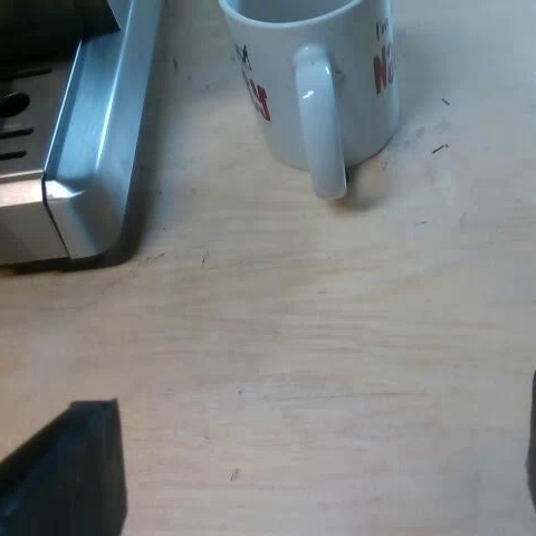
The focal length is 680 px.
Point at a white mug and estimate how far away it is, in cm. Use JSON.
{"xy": [317, 58], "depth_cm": 30.6}
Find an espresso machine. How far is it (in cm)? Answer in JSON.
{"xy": [45, 77], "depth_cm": 37.5}
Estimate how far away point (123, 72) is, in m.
0.38
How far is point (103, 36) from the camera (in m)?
0.39
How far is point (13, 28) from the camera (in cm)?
39.6
